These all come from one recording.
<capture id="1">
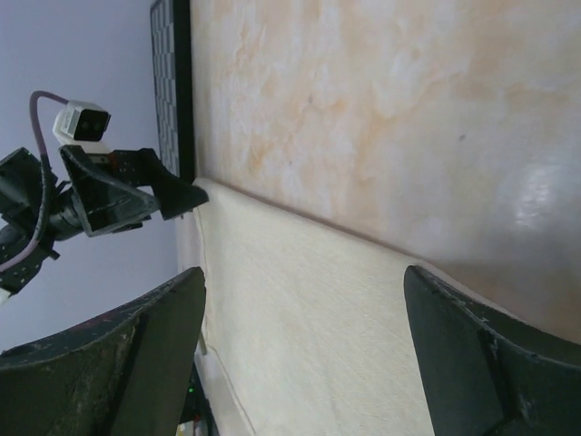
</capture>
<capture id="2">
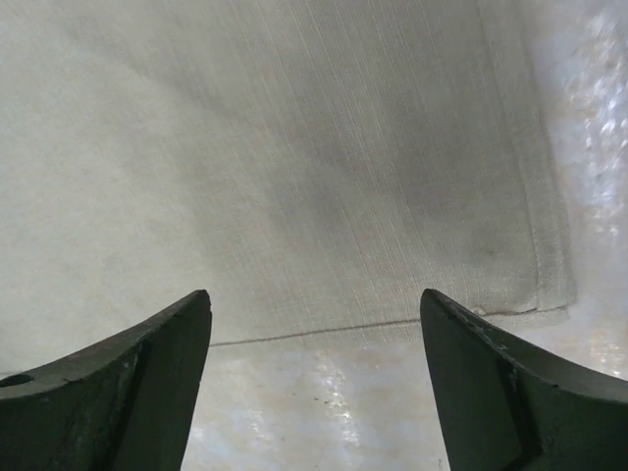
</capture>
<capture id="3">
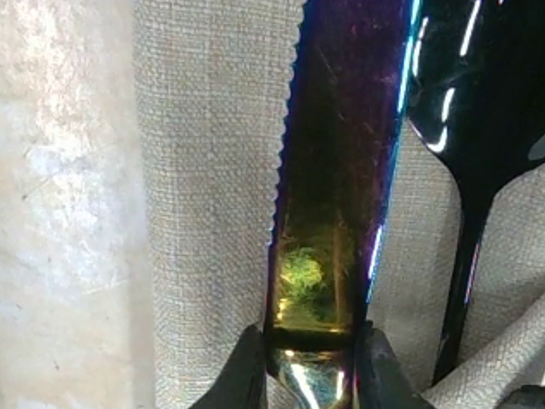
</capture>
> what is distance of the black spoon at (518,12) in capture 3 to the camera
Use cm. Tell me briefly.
Somewhere near 12.0 centimetres.
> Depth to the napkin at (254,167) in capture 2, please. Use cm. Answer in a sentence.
It's about 17.5 centimetres away.
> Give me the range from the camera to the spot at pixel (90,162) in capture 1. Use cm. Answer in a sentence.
The spot at pixel (90,162) in capture 1 sits about 43.8 centimetres away.
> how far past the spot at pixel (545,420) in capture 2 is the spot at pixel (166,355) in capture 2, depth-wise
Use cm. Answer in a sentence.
It's 3.9 centimetres deeper.
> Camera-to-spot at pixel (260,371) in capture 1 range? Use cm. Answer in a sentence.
The depth is 36.0 centimetres.
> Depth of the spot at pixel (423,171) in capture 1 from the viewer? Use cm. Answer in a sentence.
The camera is 13.9 centimetres from the spot at pixel (423,171) in capture 1.
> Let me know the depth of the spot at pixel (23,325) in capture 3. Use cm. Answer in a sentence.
The camera is 18.1 centimetres from the spot at pixel (23,325) in capture 3.
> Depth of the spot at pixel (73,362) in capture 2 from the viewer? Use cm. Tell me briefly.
About 8.4 centimetres.
